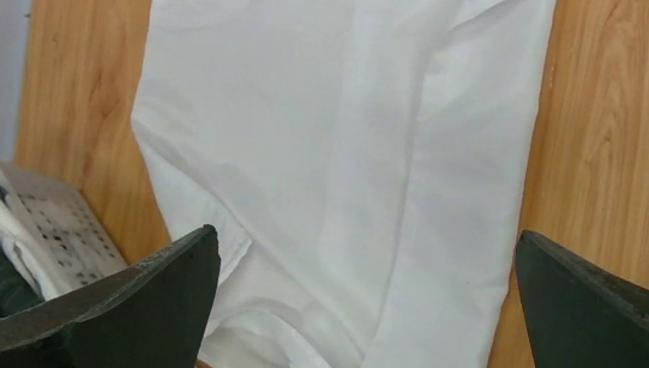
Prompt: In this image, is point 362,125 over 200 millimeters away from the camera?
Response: Yep

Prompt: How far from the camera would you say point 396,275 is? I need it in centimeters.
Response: 36.3

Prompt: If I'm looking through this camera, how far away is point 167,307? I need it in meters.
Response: 0.114

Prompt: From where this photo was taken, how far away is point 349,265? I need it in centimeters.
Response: 38.6

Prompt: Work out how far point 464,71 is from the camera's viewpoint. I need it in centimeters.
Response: 33.2

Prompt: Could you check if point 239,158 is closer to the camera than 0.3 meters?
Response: Nope

